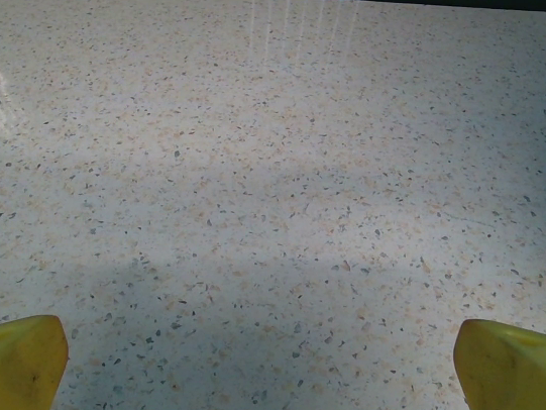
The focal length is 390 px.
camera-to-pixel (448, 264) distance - 20 centimetres.
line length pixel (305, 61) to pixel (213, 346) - 24 centimetres.
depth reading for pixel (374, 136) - 26 centimetres.
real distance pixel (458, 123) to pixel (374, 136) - 7 centimetres.
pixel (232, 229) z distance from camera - 21 centimetres.
